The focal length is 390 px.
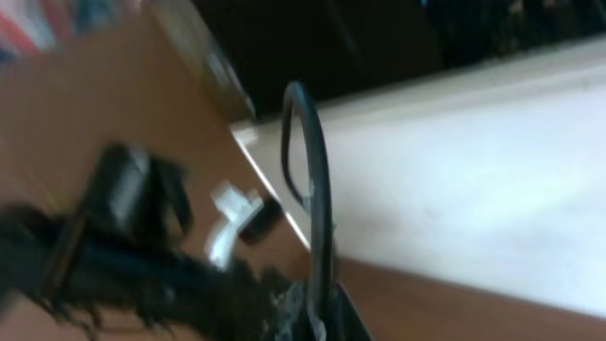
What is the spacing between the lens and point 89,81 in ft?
2.769

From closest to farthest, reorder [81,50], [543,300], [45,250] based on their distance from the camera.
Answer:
[45,250] → [543,300] → [81,50]

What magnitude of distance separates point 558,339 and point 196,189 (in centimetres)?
77.4

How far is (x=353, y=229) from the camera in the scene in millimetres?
917

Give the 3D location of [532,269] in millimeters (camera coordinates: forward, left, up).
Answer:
(590, -355, -152)

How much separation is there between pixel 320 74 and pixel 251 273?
0.843 metres

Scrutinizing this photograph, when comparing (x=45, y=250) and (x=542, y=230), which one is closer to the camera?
(x=45, y=250)

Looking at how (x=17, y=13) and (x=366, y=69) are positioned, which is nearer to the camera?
(x=366, y=69)

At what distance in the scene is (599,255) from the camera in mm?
494

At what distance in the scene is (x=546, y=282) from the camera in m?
0.589

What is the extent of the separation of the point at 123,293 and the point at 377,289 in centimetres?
64.3

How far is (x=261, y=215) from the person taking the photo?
0.366 metres

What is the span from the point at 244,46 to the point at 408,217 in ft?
2.180

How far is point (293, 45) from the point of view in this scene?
107.3 cm

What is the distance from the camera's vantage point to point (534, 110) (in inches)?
17.25

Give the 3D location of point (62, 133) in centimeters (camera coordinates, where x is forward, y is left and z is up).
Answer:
(81.0, 48.6, 7.5)

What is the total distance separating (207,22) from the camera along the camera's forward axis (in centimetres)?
108.0

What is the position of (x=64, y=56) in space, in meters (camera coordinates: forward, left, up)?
(0.823, 0.493, 0.237)

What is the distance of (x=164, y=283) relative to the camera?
1.010 feet

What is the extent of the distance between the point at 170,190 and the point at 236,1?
2.882ft

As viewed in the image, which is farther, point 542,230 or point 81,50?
point 81,50

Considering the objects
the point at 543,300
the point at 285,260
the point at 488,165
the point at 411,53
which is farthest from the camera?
the point at 285,260

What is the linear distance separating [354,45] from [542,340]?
0.793m
